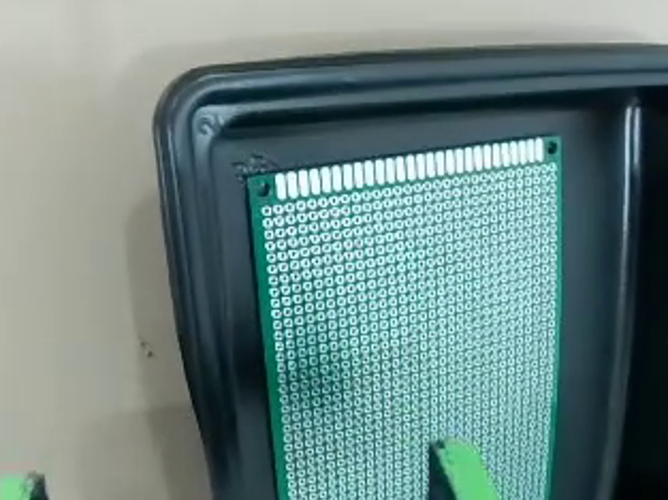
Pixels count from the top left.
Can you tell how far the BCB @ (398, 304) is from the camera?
0.170 m
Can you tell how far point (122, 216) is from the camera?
0.144 m
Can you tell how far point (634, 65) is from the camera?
0.149 m
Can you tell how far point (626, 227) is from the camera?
0.189 m
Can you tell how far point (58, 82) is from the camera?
0.133 m
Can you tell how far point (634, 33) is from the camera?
0.183 m
